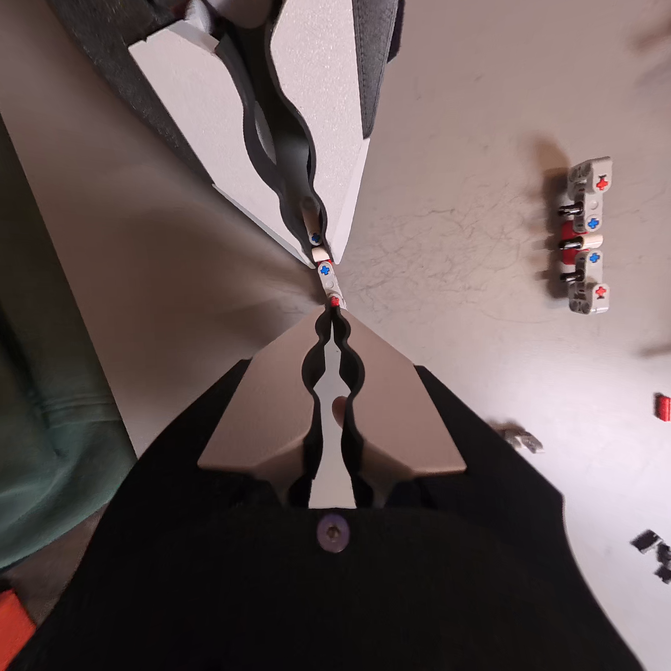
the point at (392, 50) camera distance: 13.1 centimetres.
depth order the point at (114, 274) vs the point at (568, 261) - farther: The point at (114, 274).
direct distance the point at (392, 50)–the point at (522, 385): 19.0 centimetres.
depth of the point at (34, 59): 14.9 centimetres.
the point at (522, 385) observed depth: 17.2 centimetres.
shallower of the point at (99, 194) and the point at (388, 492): The point at (388, 492).
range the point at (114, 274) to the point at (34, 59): 11.4 centimetres.
